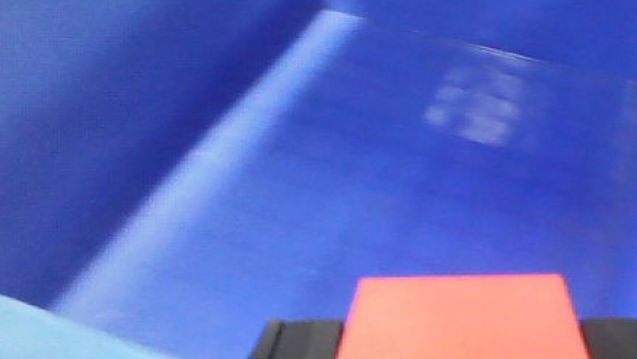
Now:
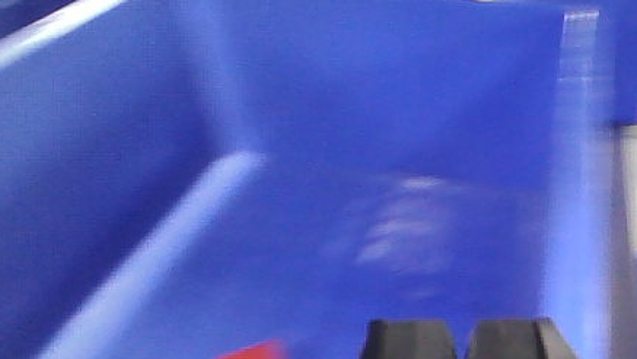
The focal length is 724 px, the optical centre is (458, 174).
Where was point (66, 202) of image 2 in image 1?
[183, 44]
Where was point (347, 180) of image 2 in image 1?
[448, 48]
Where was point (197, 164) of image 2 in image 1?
[301, 16]
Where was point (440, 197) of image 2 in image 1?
[541, 77]
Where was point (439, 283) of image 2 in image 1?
[534, 165]
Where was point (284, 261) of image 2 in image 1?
[384, 125]
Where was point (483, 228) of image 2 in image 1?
[582, 113]
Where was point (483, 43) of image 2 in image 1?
out of view
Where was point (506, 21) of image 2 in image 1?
out of view
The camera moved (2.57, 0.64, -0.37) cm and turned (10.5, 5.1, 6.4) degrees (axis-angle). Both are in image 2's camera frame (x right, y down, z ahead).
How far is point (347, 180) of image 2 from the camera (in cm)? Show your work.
Match in image 1: (448, 48)
Lens distortion: small
Corrected for the turn = (448, 48) rotated by (-10.5, -5.1, -6.4) degrees = (377, 187)
Shift in x = 377 - 347 = 30 px
Pixels from centre = 377 - 458 = -81 px
Depth = (focal length * move right - pixels from centre * move ahead) / shift = (724 * 2.57 - (-81) * (-0.37)) / 30 = (1860.68 - 29.97) / 30 = 1830.71 / 30 = 61.0 cm
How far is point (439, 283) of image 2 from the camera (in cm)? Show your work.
Match in image 1: (534, 165)
Lens distortion: small
Corrected for the turn = (534, 165) rotated by (-10.5, -5.1, -6.4) degrees = (476, 293)
Shift in x = 476 - 439 = 37 px
Pixels from centre = 476 - 458 = 18 px
Depth = (focal length * move right - pixels from centre * move ahead) / shift = (724 * 2.57 - 18 * (-0.37)) / 37 = (1860.68 - (-6.66)) / 37 = 1867.34 / 37 = 50.5 cm
